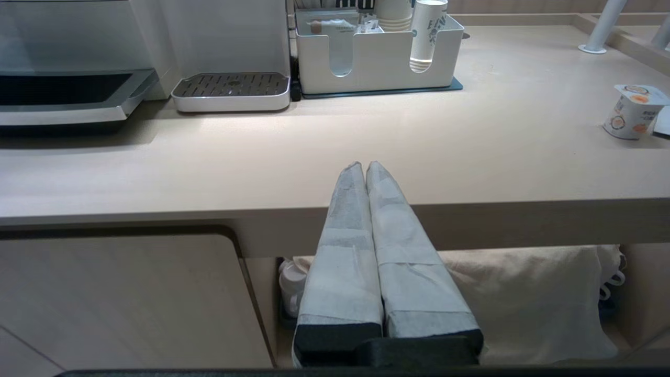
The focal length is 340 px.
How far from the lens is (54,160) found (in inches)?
18.41

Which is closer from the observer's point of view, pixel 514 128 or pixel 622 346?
pixel 514 128

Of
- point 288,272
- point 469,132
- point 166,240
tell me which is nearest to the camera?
point 166,240

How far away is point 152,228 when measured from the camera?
16.52 inches

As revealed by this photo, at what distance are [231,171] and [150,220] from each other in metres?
0.114

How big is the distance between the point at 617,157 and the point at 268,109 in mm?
520

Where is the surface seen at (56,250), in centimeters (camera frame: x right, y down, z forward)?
(-35.2, 7.2, 42.8)

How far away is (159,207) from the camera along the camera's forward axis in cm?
40.0

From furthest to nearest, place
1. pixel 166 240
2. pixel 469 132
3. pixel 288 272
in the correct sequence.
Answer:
pixel 288 272 → pixel 469 132 → pixel 166 240

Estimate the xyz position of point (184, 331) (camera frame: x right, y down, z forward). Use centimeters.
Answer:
(-25.7, 23.7, 58.1)

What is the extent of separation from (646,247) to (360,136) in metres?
0.690

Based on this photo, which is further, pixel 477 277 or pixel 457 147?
pixel 477 277

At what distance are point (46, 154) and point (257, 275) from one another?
348 millimetres

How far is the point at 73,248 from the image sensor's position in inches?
16.84

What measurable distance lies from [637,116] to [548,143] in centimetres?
12.3

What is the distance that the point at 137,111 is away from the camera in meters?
0.565

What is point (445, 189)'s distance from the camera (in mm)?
422

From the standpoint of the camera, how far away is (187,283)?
48.3 cm

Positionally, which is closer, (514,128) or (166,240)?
(166,240)

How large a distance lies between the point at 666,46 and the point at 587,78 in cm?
23.9

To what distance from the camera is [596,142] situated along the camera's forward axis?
50.1cm

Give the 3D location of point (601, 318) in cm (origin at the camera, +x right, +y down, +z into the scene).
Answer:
(62.9, 29.3, 79.1)

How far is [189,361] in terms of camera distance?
667 mm
